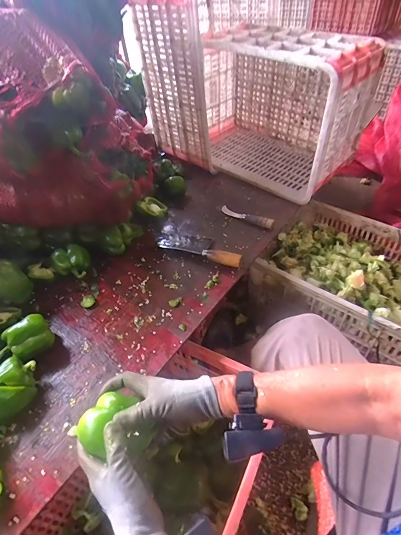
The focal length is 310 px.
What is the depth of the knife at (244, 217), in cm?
85.4
